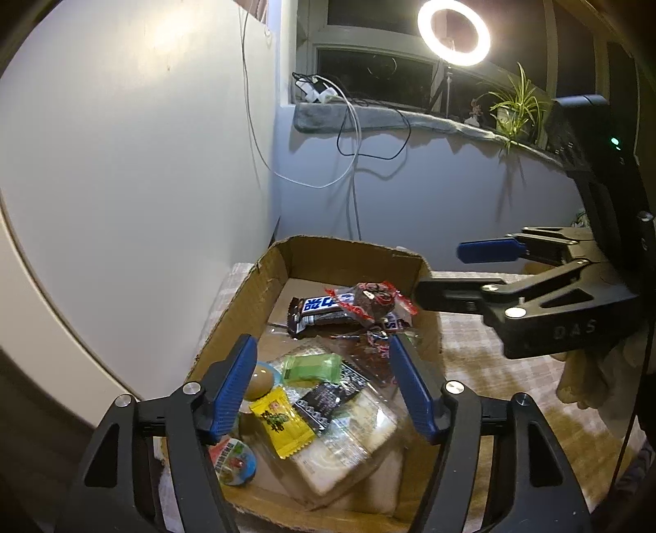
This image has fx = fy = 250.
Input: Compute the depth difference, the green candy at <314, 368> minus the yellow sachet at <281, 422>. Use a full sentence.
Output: From the camera, the green candy at <314, 368> is more distant than the yellow sachet at <281, 422> by 0.028m.
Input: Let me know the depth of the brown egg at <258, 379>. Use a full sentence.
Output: The brown egg at <258, 379> appears at a camera distance of 0.163m.
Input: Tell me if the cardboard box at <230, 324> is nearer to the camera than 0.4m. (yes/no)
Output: yes
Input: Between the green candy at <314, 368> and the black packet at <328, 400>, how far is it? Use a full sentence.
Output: The segment joining the black packet at <328, 400> and the green candy at <314, 368> has a length of 0.027m.
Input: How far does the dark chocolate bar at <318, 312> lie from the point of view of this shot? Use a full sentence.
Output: The camera sees the dark chocolate bar at <318, 312> at a depth of 0.240m.
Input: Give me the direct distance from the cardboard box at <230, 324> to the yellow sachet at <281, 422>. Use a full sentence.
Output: Measured in 3D, the distance from the cardboard box at <230, 324> to the yellow sachet at <281, 422> is 0.093m.
